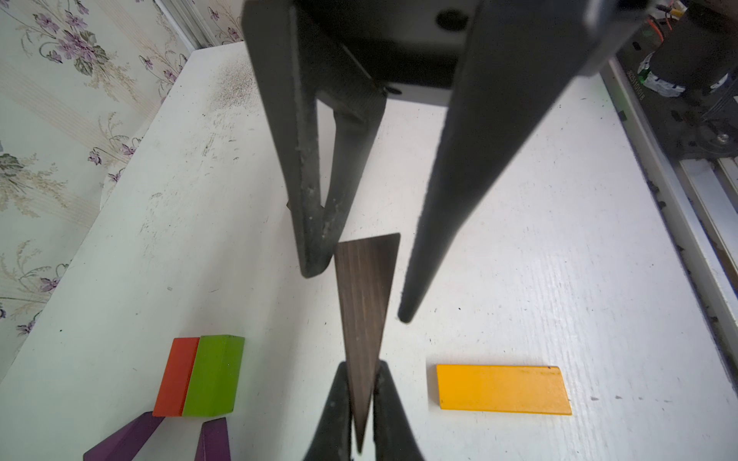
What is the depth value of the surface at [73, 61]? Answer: Approx. 409mm
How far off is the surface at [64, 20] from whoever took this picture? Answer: Approx. 399mm
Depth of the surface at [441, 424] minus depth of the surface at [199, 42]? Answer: Approx. -411mm
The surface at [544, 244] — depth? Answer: Approx. 248mm
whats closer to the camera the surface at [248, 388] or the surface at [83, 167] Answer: The surface at [248, 388]
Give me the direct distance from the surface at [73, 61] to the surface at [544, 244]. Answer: Approx. 701mm
